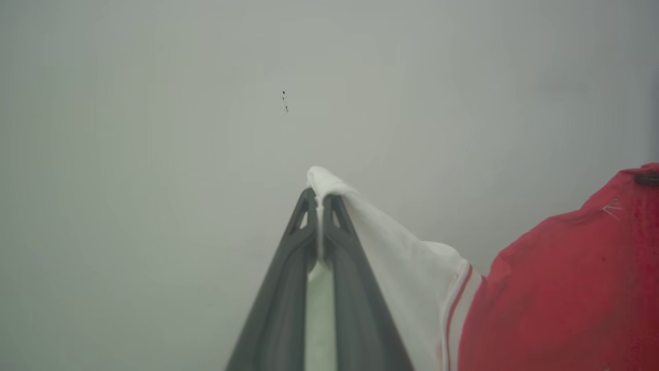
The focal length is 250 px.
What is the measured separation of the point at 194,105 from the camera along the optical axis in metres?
0.478

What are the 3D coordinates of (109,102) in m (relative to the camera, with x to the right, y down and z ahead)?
(-0.400, -0.136, 0.443)

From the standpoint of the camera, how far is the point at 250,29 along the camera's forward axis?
0.478 metres

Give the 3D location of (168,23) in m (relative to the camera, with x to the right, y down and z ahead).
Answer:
(-0.298, -0.286, 0.452)

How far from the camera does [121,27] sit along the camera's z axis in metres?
0.436

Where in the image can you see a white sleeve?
(392, 247)

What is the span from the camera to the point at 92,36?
0.428 meters

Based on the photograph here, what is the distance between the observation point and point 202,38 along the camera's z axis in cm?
46.5

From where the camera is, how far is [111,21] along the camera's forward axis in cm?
43.3

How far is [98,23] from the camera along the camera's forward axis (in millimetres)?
428

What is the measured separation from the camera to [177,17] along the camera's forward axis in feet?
1.491
